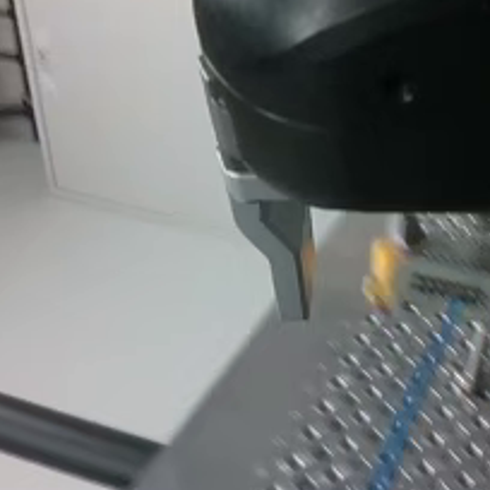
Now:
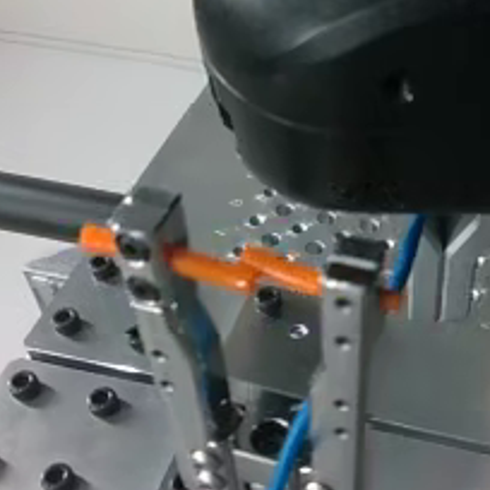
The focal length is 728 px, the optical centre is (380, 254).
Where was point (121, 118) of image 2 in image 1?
[162, 284]
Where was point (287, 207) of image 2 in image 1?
[308, 481]
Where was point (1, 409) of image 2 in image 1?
out of view
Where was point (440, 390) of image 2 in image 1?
out of view
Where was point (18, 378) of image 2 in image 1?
out of view
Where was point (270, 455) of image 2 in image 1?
out of view
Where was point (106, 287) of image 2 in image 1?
out of view
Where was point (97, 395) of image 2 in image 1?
out of view
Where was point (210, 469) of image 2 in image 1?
out of view
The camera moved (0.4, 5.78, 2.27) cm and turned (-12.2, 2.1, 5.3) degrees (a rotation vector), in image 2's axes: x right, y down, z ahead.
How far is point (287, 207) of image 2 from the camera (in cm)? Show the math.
Same point in image 1: (308, 481)
Lens distortion: small
Corrected for the turn = (308, 481) rotated by (12.2, -2.1, -5.3) degrees = (298, 326)
Parallax in y = 326 − 207 = 119 px
Pixels from centre = 326 − 254 = 72 px
Depth = (focal length × move down − pixels from centre × move ahead) ÷ parallax = (728 × 5.78 − 72 × 2.27) ÷ 119 = (4207.84 − 163.44) ÷ 119 = 4044.4 ÷ 119 = 34.0 cm
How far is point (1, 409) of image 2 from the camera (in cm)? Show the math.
Same point in image 1: out of view, so can't triangulate
Estimated depth ≈ 25.8 cm
